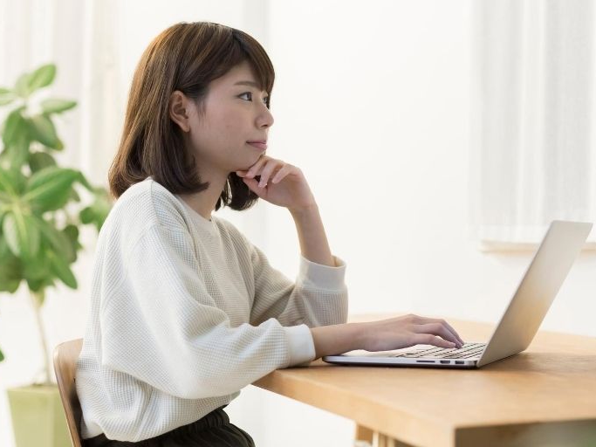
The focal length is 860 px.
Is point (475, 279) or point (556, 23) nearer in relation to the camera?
point (556, 23)

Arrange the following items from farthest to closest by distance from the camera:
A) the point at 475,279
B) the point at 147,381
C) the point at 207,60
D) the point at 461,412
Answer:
the point at 475,279
the point at 207,60
the point at 147,381
the point at 461,412

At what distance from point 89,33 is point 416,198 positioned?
1.42 meters

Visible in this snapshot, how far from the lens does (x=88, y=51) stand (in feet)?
10.2

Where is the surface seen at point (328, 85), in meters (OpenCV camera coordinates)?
(0.11, -0.48, 2.99)

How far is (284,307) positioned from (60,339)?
73.0 inches

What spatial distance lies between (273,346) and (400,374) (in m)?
0.17

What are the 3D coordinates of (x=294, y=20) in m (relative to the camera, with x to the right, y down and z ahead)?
(-0.01, -0.76, 3.24)

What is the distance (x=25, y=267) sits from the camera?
2625 millimetres

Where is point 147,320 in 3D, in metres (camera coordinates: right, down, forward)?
(-0.19, 0.13, 1.12)

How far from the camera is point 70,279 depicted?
2.64 metres

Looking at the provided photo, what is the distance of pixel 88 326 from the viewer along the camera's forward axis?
4.26 ft

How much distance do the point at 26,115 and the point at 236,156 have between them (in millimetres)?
1614

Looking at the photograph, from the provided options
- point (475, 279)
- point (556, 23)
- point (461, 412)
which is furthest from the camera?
point (475, 279)

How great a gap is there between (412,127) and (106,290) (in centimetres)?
145

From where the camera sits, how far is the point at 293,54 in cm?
325

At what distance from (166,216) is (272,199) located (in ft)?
1.19

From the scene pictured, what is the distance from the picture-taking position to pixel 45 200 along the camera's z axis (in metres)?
2.56

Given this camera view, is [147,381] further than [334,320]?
No

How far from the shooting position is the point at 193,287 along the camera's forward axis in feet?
3.68

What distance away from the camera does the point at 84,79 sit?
3121 mm

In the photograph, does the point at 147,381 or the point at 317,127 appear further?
the point at 317,127

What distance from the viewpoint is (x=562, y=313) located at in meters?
1.78
